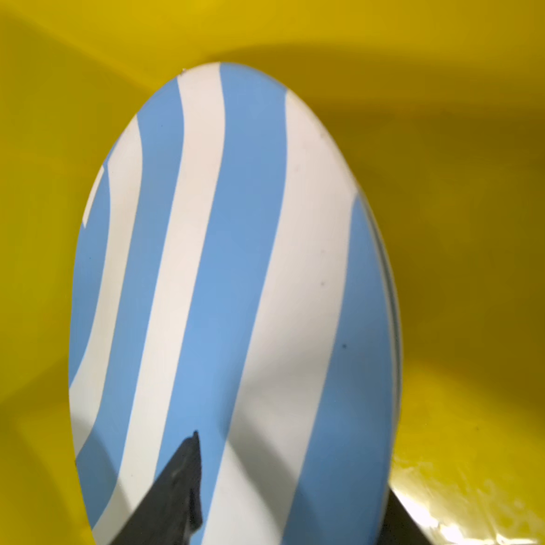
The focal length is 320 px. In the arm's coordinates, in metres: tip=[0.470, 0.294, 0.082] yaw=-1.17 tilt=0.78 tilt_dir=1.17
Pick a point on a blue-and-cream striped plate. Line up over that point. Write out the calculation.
Blue-and-cream striped plate: at (230, 270)
Going straight down, the gripper lands at: (263, 453)
Error right in the picture ≈ -0.013 m
Error up in the picture ≈ 0.052 m
Picture right, in the arm's axes = (cos(yaw), sin(yaw)) = (cos(-1.17), sin(-1.17)) = (0.390, -0.921)
Picture up, in the arm's axes = (-sin(yaw), cos(yaw)) = (0.921, 0.390)
Move = error right * picture right + error up * picture up = -0.013 * (0.390, -0.921) + 0.052 * (0.921, 0.390) = (0.043, 0.032) m
Goal = tip + move = (0.470, 0.294) + (0.043, 0.032) = (0.513, 0.326) m
Length of the move = sqrt(0.043^2 + 0.032^2) = 0.054 m
Lined up already (within 0.02 m)? 0.054 >= 0.02, so no
